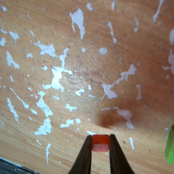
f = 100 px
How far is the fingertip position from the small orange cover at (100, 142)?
6 mm
